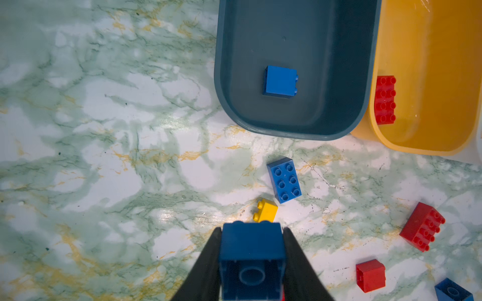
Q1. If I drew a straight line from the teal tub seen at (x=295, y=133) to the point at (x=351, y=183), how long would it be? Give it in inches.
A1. Just about 6 inches.

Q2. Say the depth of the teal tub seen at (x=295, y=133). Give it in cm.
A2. It's 17 centimetres away.

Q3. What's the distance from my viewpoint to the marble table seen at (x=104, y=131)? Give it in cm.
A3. The marble table seen at (x=104, y=131) sits about 20 centimetres away.

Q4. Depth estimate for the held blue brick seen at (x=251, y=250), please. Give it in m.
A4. Roughly 0.07 metres.

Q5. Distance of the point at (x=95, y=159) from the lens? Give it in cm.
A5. About 20 centimetres.

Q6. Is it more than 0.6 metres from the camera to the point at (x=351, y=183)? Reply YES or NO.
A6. NO.

